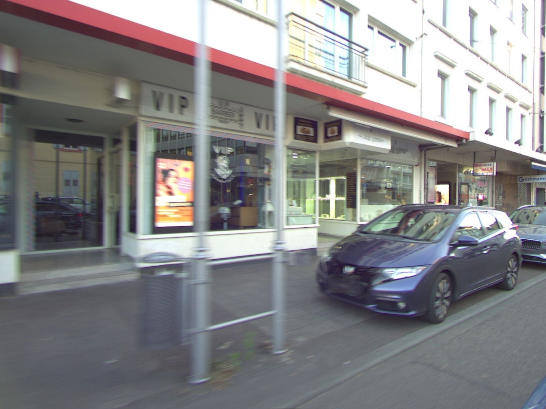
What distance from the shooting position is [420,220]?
608 cm

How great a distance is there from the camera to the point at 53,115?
20.3 ft

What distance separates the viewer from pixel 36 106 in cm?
571

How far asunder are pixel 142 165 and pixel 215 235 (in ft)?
6.28

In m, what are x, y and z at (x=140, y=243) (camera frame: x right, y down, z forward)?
(-2.31, 0.65, 6.09)

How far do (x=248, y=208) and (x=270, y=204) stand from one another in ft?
2.32

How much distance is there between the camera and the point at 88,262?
19.7 ft

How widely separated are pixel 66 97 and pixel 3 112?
1553 millimetres

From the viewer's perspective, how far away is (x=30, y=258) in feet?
22.5

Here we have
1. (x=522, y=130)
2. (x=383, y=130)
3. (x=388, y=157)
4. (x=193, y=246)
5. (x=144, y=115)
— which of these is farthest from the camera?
(x=522, y=130)

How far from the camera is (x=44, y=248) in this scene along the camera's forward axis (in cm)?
734

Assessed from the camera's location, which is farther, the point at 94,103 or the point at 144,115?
the point at 144,115

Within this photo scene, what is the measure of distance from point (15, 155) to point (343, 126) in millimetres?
6286

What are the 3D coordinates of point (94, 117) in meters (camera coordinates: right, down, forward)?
(-3.25, -1.53, 6.34)

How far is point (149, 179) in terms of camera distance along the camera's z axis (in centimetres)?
627

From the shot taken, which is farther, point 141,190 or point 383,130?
point 383,130

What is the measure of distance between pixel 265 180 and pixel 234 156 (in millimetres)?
1663

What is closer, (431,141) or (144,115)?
(144,115)

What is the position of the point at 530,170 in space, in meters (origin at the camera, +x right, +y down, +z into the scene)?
(13.25, -1.69, 16.76)

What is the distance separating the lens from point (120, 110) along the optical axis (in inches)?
230

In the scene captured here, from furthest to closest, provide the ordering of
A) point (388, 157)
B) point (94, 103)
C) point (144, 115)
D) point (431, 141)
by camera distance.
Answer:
point (431, 141) → point (388, 157) → point (144, 115) → point (94, 103)

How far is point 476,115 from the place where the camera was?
579 inches

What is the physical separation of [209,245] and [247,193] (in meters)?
2.18
